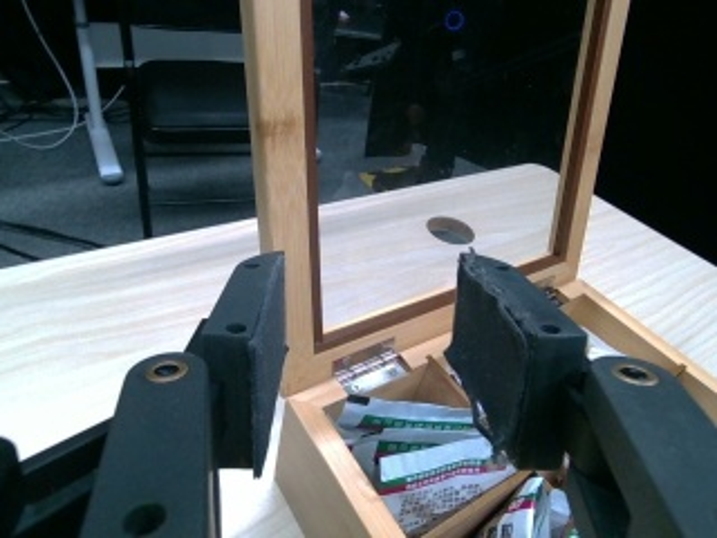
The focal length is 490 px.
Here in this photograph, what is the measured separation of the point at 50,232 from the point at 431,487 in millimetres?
1425

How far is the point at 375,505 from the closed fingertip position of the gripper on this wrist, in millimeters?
113

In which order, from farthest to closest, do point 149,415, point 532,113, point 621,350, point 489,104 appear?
point 621,350 → point 532,113 → point 489,104 → point 149,415

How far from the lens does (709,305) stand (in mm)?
476

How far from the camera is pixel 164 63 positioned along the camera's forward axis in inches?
50.58

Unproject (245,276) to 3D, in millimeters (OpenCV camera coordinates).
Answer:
(-22, 2, 93)

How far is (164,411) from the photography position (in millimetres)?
61

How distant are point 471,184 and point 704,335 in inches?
12.23

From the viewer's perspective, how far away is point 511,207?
0.964 ft

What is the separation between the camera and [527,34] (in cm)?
25.3

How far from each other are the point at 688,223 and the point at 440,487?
37.53 inches

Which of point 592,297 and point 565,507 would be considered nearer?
point 565,507

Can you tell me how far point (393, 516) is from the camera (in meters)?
0.188

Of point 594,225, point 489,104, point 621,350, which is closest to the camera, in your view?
point 489,104

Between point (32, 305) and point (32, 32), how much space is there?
6.086 feet

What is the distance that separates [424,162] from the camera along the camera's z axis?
24.1cm

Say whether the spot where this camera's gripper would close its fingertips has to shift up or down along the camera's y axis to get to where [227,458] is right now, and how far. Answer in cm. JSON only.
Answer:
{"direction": "down", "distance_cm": 2.3}

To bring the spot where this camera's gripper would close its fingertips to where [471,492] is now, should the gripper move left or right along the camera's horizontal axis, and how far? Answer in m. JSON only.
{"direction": "right", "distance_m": 0.045}

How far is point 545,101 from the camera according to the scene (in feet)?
0.914

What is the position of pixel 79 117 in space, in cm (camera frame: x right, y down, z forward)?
(-108.2, -58.6, 181.6)

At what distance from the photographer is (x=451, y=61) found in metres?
0.230

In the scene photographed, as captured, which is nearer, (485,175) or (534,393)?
(534,393)

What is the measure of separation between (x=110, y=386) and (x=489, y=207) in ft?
0.823

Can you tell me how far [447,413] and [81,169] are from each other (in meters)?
1.705

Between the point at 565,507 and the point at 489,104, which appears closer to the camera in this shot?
the point at 565,507

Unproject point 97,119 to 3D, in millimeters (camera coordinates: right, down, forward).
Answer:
(-915, -522, 1646)

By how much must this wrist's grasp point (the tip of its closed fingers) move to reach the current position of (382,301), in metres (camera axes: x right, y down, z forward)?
(0.009, 0.009, 0.137)
